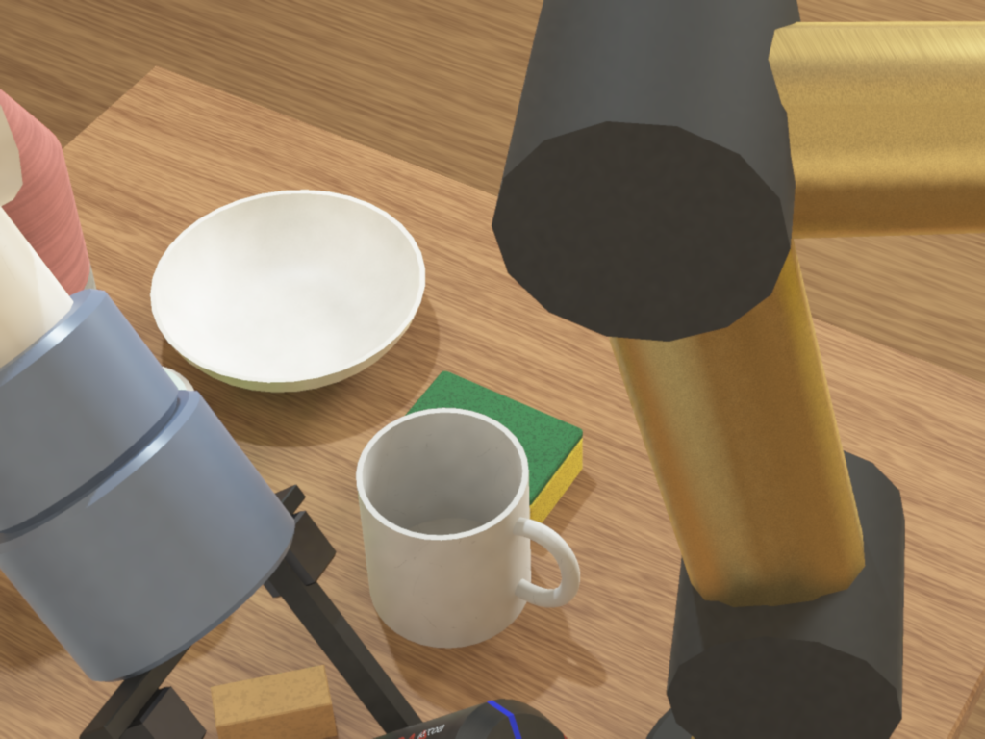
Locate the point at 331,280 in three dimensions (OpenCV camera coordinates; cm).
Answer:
(-10.4, -5.8, 127.8)

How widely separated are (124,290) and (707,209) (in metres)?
0.715

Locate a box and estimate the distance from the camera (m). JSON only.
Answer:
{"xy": [275, 706], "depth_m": 1.024}

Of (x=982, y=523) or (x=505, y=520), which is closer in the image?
(x=505, y=520)

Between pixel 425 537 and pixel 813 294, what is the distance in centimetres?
144.5

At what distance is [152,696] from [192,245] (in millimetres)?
724

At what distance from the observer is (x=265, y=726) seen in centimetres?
102.6

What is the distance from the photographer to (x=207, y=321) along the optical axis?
4.096 ft

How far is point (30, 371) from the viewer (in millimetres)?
542

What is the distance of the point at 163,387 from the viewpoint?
1.874 ft

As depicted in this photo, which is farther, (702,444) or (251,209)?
(251,209)

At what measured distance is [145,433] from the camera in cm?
55.8

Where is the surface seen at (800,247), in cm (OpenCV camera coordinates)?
(38.2, -15.1, 244.3)

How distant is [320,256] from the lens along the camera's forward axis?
1.284m

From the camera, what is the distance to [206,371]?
118.0cm

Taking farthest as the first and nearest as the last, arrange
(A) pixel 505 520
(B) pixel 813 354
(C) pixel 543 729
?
(A) pixel 505 520 > (B) pixel 813 354 > (C) pixel 543 729

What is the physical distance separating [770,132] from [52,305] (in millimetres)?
239

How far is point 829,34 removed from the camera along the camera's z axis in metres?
0.680

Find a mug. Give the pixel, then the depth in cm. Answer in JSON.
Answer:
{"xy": [450, 496], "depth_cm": 112.6}
